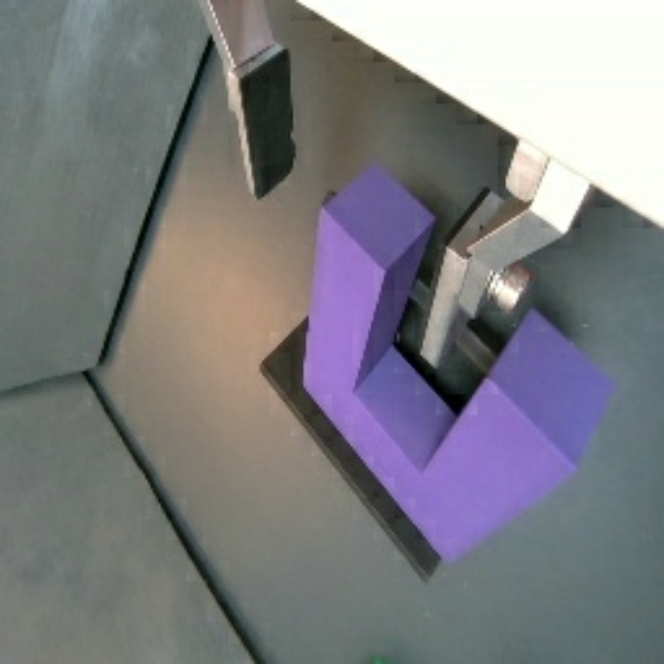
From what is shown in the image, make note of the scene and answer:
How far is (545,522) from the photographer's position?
0.20 m

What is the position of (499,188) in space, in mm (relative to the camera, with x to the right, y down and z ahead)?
(87, -54, 202)

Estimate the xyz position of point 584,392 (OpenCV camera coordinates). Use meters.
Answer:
(0.079, 0.014, 0.122)

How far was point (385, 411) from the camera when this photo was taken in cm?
18.5

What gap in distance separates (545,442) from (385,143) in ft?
0.51

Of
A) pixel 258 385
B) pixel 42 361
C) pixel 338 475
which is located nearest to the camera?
pixel 338 475

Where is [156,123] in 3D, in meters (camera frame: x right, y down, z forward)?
(-0.119, -0.111, 0.284)

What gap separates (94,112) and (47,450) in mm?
206

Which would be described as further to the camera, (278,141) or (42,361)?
(42,361)

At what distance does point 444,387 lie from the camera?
0.21m

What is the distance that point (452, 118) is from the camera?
0.689 feet

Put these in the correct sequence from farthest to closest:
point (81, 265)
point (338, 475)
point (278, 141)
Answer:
point (81, 265)
point (338, 475)
point (278, 141)

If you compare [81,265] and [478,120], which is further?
[81,265]

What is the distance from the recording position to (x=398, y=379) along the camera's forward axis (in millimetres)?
194

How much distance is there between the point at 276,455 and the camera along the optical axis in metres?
0.27

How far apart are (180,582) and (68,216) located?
220 millimetres

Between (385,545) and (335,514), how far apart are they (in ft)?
0.11

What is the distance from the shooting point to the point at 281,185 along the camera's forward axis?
0.26m

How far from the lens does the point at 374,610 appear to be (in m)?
0.25

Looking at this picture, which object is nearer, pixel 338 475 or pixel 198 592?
pixel 338 475

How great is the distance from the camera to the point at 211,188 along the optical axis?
287 millimetres

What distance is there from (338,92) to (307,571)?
0.749ft

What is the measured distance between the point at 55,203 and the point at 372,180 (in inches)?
10.15
